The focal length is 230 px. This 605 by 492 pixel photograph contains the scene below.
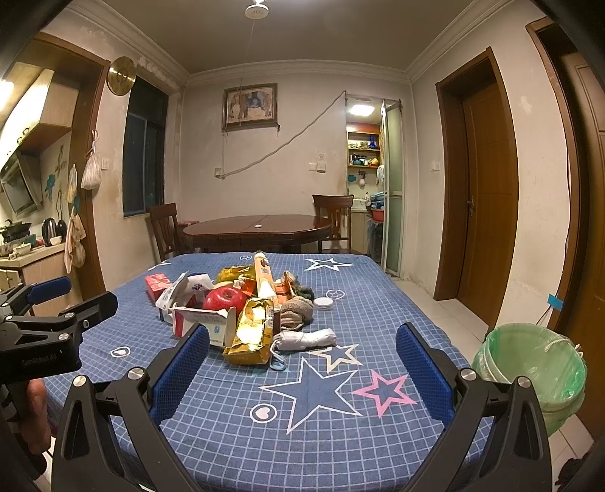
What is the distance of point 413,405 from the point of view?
0.596 ft

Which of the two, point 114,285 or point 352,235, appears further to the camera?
point 352,235

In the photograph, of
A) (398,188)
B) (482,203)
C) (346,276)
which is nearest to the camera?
(346,276)

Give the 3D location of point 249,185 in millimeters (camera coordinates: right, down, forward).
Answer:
(-577, -780, 2388)

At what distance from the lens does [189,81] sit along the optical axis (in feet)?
6.61

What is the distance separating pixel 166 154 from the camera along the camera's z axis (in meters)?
2.15

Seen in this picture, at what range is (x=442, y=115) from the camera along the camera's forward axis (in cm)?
163.9

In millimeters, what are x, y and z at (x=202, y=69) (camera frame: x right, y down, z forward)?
(-1227, -2291, 1928)

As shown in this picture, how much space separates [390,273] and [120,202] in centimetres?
303.8

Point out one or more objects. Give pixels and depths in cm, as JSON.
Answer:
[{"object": "chair", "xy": [163, 227], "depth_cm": 190.3}]

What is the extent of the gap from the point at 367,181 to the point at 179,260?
144.72 inches

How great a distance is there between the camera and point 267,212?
8.051ft

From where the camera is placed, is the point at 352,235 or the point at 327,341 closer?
the point at 327,341

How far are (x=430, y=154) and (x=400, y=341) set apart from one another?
2613 millimetres

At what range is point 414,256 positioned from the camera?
257.1cm

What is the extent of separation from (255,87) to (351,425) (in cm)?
289.0

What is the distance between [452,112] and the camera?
5.275 ft

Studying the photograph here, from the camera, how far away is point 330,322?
1.227 ft
